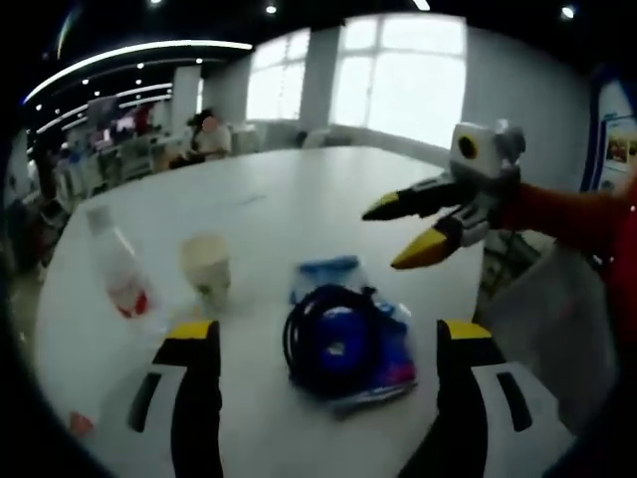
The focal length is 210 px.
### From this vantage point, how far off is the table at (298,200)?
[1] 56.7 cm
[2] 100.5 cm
1

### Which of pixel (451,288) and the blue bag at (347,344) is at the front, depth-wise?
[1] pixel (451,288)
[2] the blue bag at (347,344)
2

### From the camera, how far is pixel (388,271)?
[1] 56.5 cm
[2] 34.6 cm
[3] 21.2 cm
2

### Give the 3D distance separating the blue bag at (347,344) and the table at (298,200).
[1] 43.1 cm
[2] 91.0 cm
1

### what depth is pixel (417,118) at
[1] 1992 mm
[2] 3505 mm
1

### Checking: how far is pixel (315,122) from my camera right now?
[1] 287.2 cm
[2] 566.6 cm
1

